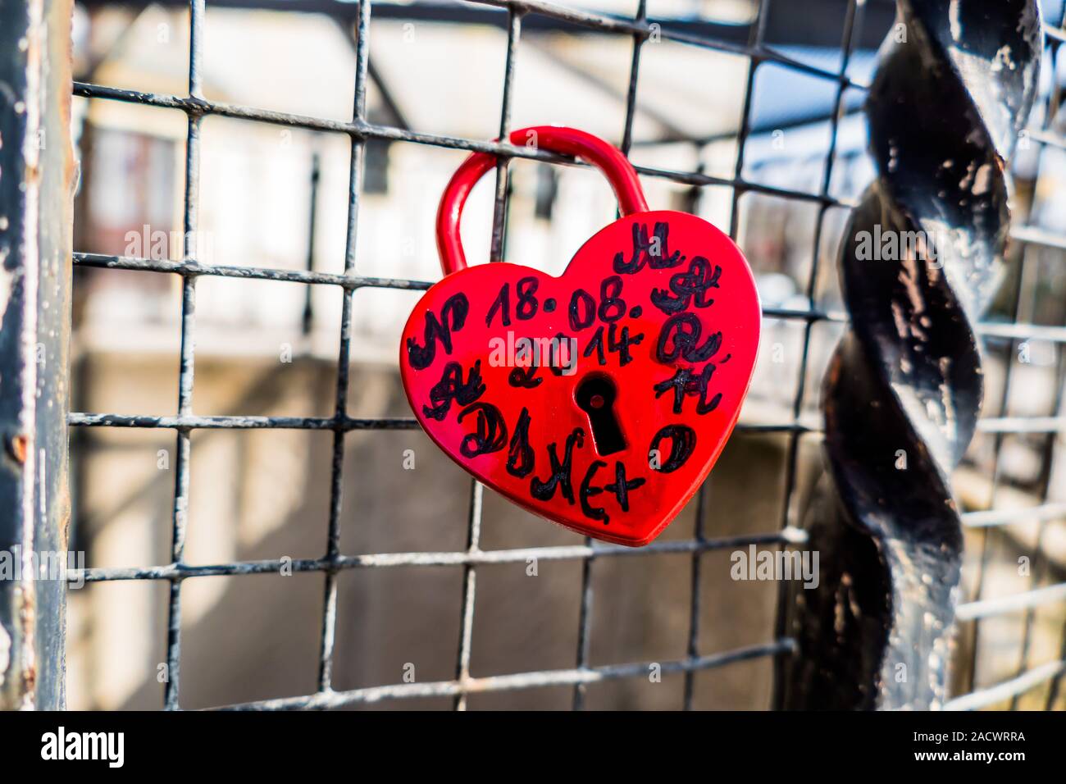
width across the red heart-shaped padlock at pixel [585, 359] ... 2.5 inches
the keyhole at pixel [600, 413] max extent ... 0.5 inches
straight-line distance the padlock shackle at pixel [544, 142] to the vertical wire bar at pixel [494, 254] ... 0.9 inches
